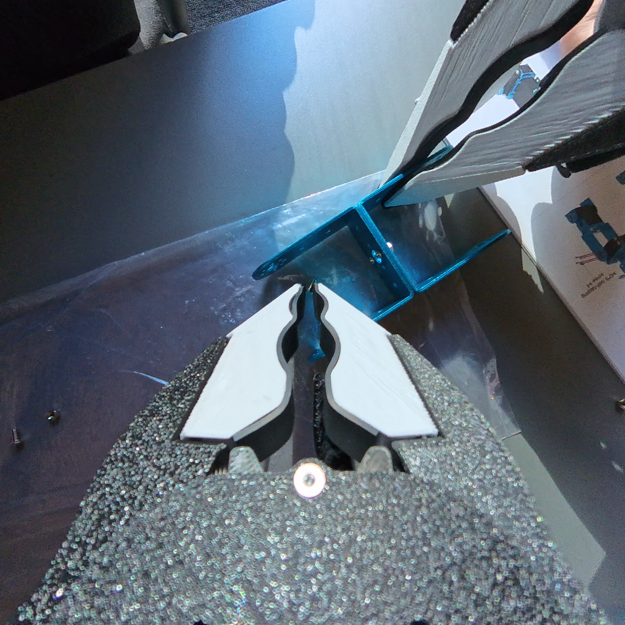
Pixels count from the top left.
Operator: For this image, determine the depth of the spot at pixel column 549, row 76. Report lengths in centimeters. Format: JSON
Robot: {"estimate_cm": 9.3}
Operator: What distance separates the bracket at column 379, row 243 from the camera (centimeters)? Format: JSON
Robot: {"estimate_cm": 13.2}
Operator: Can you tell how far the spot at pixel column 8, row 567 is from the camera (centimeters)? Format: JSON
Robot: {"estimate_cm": 14.7}
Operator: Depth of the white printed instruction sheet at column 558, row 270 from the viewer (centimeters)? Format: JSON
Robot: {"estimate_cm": 16.0}
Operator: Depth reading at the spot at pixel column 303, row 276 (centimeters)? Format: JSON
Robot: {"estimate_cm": 15.6}
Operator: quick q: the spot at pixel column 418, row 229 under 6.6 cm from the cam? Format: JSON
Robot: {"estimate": false}
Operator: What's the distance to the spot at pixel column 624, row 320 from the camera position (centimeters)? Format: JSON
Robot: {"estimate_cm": 16.0}
